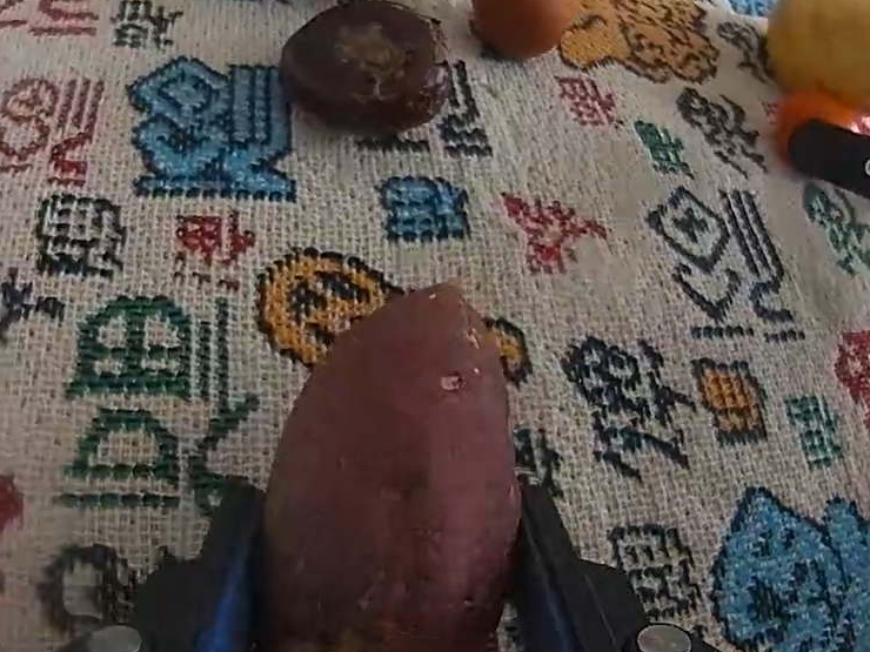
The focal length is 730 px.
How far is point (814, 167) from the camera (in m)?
0.20
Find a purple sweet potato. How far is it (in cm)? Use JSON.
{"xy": [394, 503], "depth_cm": 9.7}
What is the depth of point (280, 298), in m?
0.16
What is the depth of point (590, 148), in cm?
20.7
